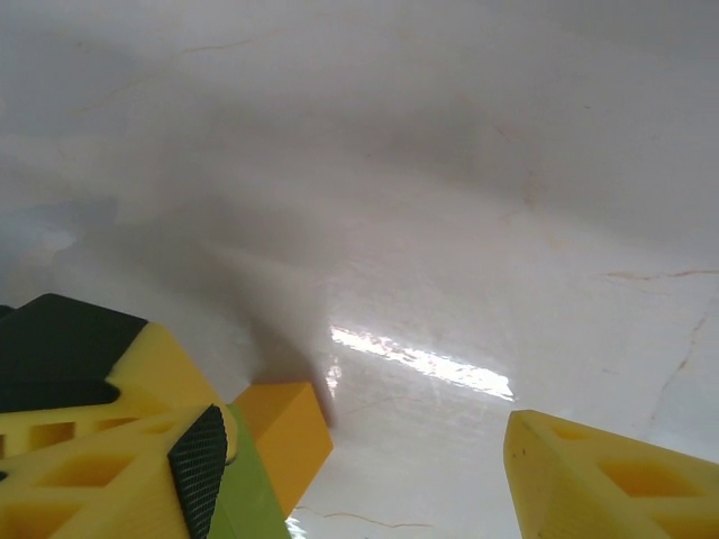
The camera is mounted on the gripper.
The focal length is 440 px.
Give the horizontal offset in the image from the fingertips to the green brick @ (248, 506). Measure in cm. No need to be exact. Use signs: + is right. -3
What's the along-axis gap between the gripper tips and the orange brick @ (282, 436) (cm)? No need to be exact. 5
Compute the up-down displacement of the green brick @ (248, 506) from the gripper's pointing axis in the gripper's own frame. Measure in cm. No need to be exact. Use signs: + is down. +5
Which way is the orange brick @ (282, 436), left or right of the gripper jaws? left
From the wrist camera's point of view, how high or low is the orange brick @ (282, 436) relative to the gripper's aim (cm)? No need to be exact. Positive means down. +5
